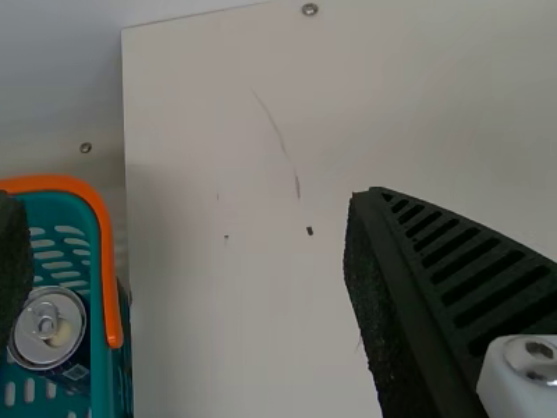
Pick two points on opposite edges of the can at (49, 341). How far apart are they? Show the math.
Real span ≈ 5.7 cm
Edges: (49, 287), (49, 379)
Span in pixels = 379 − 287 = 92 px
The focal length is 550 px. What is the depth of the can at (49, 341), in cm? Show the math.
Depth = focal length × real span ÷ span in pixels = 550 × 5.7 ÷ 92 = 34.1 cm
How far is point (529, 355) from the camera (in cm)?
6.7
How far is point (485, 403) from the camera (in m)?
0.068
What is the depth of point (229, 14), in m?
0.484
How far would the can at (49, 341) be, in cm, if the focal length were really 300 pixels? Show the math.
Depth = focal length × real span ÷ span in pixels = 300 × 5.7 ÷ 92 = 18.6 cm
